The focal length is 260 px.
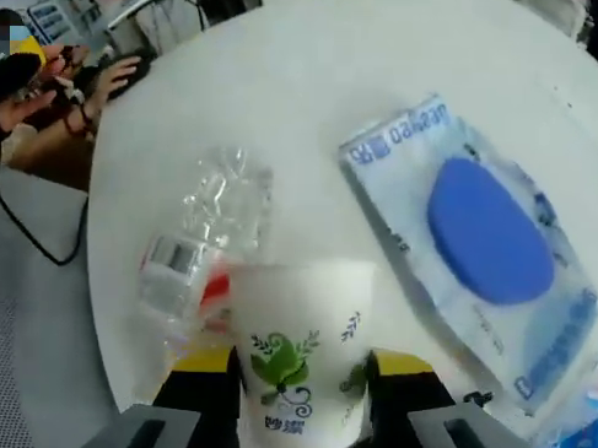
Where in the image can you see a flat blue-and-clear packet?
(479,242)

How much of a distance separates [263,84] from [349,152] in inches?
5.83

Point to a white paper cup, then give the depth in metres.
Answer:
(302, 306), 0.084 metres

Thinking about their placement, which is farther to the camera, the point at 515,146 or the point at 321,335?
the point at 515,146

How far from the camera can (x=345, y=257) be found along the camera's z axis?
0.155 m

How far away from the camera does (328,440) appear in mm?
80

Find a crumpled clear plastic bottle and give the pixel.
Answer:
(203, 232)

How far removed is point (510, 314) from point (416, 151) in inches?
4.95

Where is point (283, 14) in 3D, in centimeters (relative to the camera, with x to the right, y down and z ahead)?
(-2.9, -37.5, 35.3)

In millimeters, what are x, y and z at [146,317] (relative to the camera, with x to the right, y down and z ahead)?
(-75, 45, 107)

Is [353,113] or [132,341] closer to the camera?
[132,341]

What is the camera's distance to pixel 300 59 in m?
0.260

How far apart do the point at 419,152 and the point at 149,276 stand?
0.186 metres

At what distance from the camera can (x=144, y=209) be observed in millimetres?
208

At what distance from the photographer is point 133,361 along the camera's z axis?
0.149m

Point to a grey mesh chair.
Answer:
(1, 352)

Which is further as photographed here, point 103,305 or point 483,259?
point 103,305

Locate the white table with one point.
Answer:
(307, 71)

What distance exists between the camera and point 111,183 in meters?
0.239

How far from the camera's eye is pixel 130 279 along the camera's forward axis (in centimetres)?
18.0

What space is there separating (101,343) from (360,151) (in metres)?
0.261

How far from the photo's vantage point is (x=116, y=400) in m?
0.136
